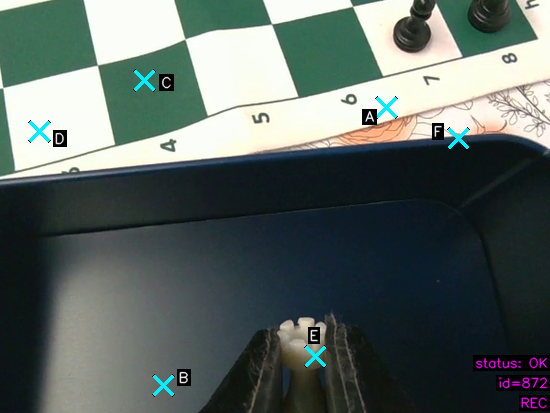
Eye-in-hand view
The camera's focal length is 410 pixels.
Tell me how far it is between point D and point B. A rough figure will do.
11 centimetres.
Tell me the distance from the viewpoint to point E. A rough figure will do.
9 centimetres.
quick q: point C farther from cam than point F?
Yes.
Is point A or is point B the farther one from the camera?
Point A.
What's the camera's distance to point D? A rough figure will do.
16 centimetres.
